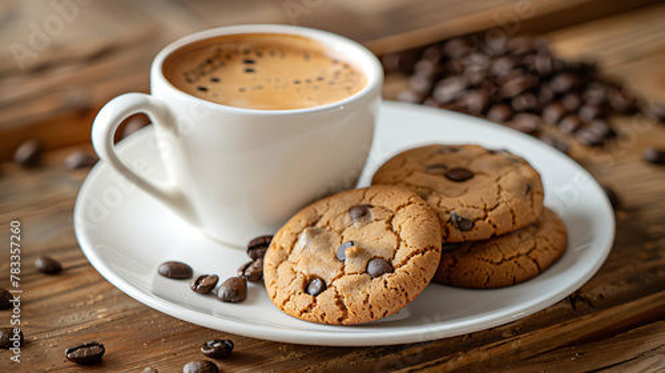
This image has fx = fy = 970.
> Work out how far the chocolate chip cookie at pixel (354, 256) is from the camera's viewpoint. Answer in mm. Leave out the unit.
310
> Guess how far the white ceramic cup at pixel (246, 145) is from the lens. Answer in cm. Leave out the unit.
33.0
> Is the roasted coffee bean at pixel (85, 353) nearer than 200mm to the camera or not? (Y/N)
N.
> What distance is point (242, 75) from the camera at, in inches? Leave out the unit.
14.5
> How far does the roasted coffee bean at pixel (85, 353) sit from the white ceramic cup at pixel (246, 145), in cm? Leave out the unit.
8.6
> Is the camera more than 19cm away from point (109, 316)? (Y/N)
Y.
